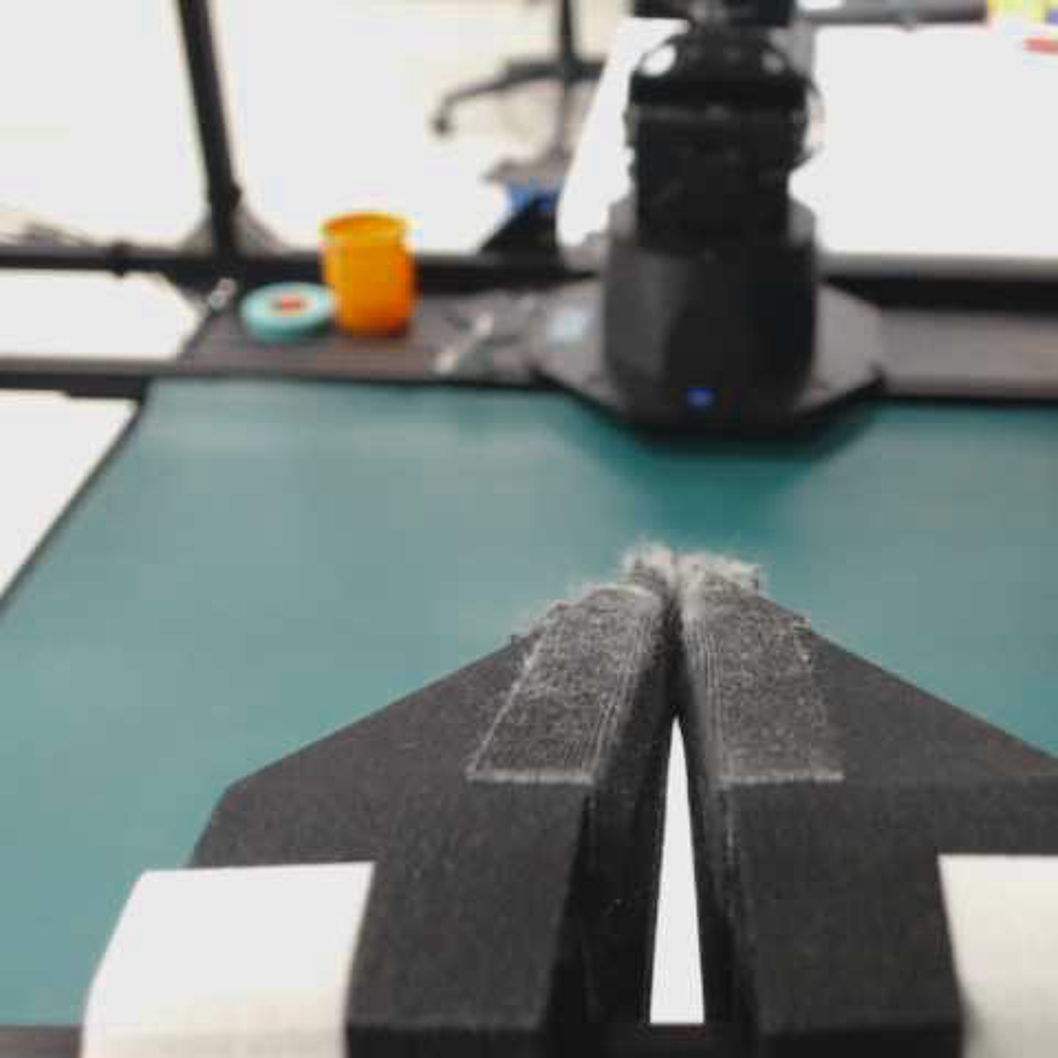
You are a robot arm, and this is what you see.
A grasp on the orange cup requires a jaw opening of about 0.05 metres.
